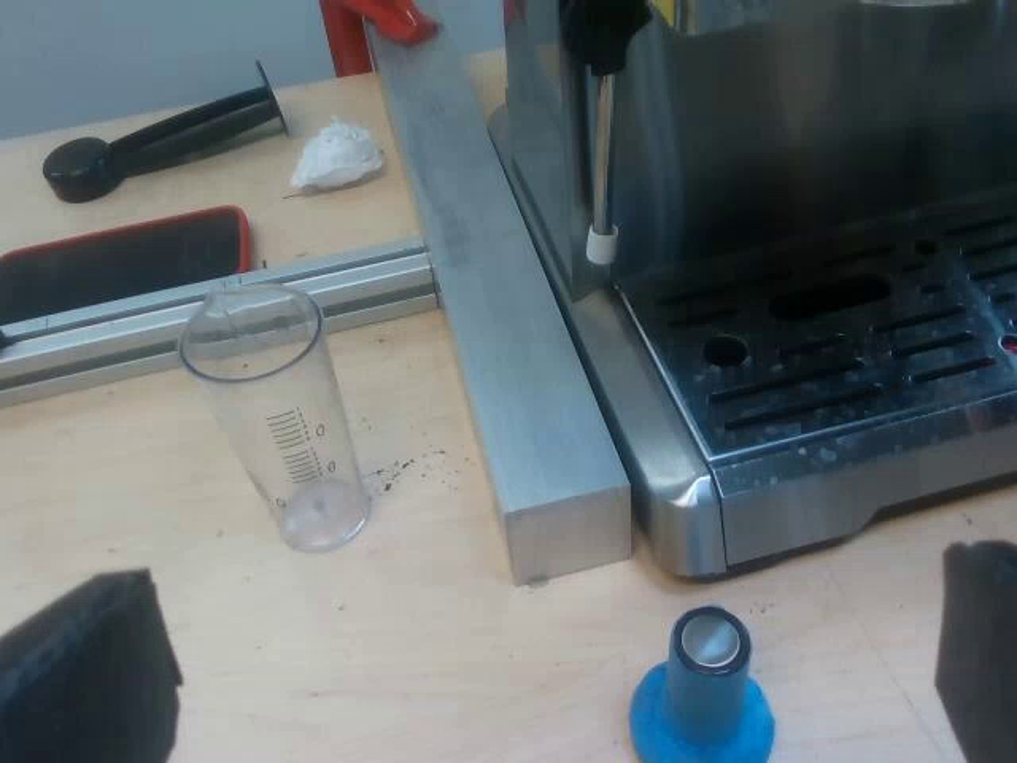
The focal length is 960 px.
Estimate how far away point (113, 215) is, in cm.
61.4
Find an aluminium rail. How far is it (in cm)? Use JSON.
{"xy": [119, 344], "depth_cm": 49.8}
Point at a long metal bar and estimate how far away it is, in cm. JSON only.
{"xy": [494, 352], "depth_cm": 42.6}
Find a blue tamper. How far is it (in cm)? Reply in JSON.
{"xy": [704, 695], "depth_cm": 30.5}
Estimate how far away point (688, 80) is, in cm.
38.0
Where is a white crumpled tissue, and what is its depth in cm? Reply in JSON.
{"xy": [339, 154], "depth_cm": 60.5}
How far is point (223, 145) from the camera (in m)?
0.66
